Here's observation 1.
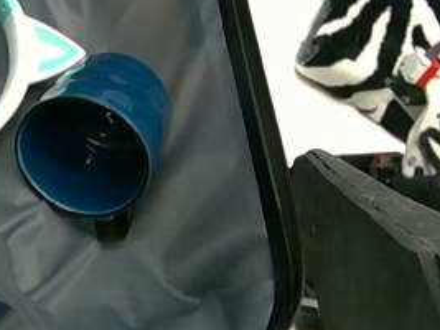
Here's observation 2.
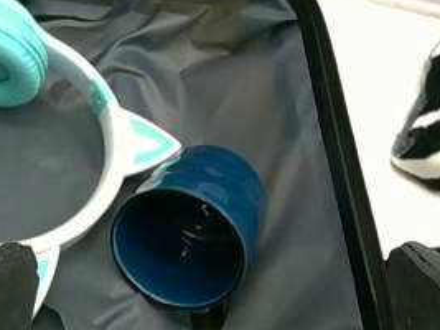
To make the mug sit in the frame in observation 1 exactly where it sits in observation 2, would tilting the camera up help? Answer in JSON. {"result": "yes"}
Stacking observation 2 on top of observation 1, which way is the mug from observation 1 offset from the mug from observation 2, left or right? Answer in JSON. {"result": "left"}
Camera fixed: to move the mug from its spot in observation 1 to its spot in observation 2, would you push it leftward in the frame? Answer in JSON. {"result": "no"}
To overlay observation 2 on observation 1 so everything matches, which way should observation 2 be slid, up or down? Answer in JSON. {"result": "up"}
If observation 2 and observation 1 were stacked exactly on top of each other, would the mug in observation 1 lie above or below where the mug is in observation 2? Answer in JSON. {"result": "above"}
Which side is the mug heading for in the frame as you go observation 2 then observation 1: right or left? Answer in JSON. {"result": "left"}
